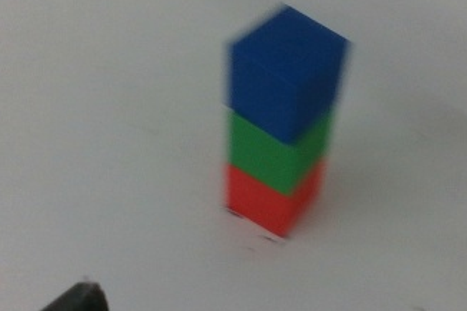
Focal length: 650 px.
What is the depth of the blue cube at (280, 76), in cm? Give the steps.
Actual size: about 6.9 cm
Endpoints: (253, 123), (313, 20)
Size in pixels = sqrt((313 - 253)^2 + (123 - 20)^2) = 119 px
Depth = focal length * actual size / size in pixels = 650 * 6.9 / 119 = 37.7 cm
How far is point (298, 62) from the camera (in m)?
0.354
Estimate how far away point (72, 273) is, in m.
0.432
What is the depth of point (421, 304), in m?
0.437
